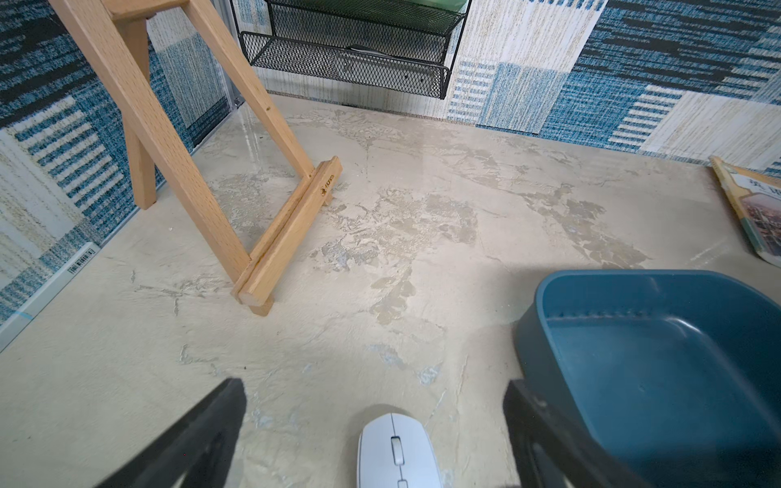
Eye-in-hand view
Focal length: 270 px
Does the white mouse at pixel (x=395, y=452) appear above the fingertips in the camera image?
no

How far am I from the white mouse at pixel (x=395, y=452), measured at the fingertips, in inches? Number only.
5.0

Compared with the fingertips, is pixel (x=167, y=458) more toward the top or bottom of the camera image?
bottom

